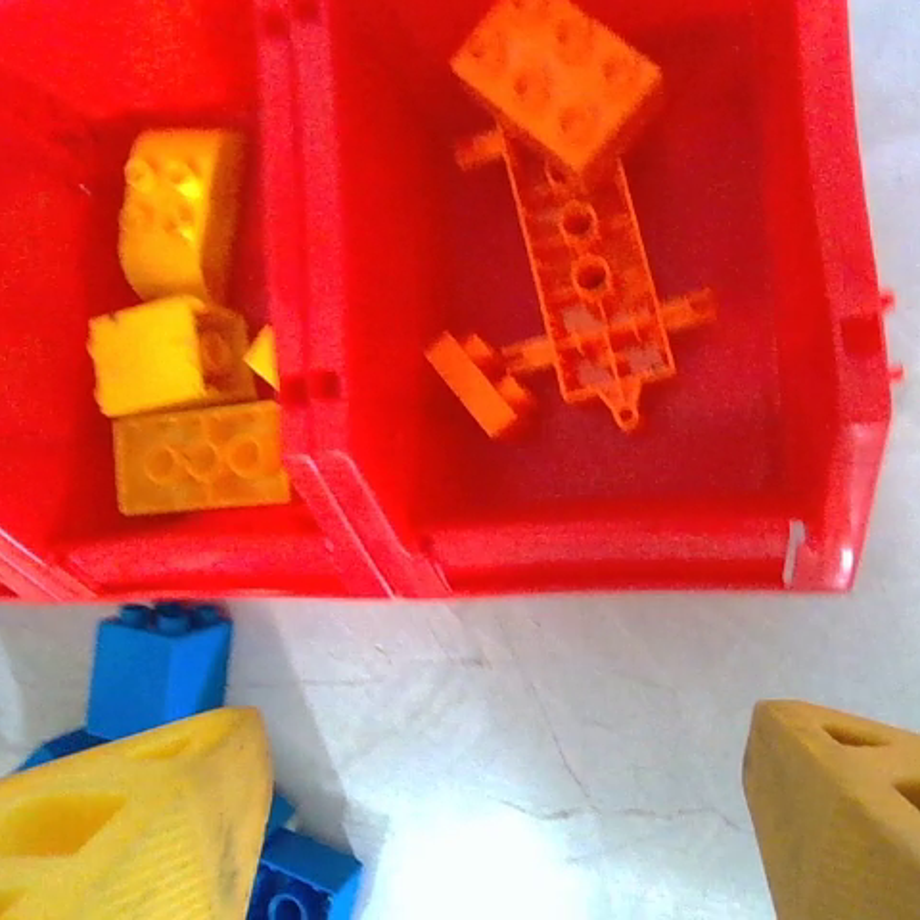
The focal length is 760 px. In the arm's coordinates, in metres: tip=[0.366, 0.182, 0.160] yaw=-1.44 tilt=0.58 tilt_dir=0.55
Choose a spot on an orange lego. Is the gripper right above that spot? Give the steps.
Orange lego: pixel (202, 459)
Spot straight below the gripper: (623, 603)
Offset right in the picture ≈ -0.132 m
Offset up in the picture ≈ 0.047 m
Picture right, in the arm's axes = (cos(yaw), sin(yaw)) = (cos(-1.44), sin(-1.44)) = (0.130, -0.991)
Picture up, in the arm's axes = (-sin(yaw), cos(yaw)) = (0.991, 0.130)
Move = offset right × picture right + offset up × picture up = -0.132 × (0.130, -0.991) + 0.047 × (0.991, 0.130) = (0.029, 0.137) m
Target = tip + move = (0.366, 0.182) + (0.029, 0.137) = (0.395, 0.319) m
Length of the move = √(0.029² + 0.137²) = 0.140 m
Lined up (within 0.02 m)? 0.140 ≥ 0.02, so no
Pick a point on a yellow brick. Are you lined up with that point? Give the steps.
Yellow brick: pixel (167, 353)
Spot straight below the gripper: (623, 603)
Offset right in the picture ≈ -0.136 m
Offset up in the picture ≈ 0.079 m
Picture right, in the arm's axes = (cos(yaw), sin(yaw)) = (cos(-1.44), sin(-1.44)) = (0.130, -0.991)
Picture up, in the arm's axes = (-sin(yaw), cos(yaw)) = (0.991, 0.130)
Move = offset right × picture right + offset up × picture up = -0.136 × (0.130, -0.991) + 0.079 × (0.991, 0.130) = (0.061, 0.145) m
Target = tip + move = (0.366, 0.182) + (0.061, 0.145) = (0.427, 0.327) m
Length of the move = √(0.061² + 0.145²) = 0.157 m
Lined up (within 0.02 m)? 0.157 ≥ 0.02, so no
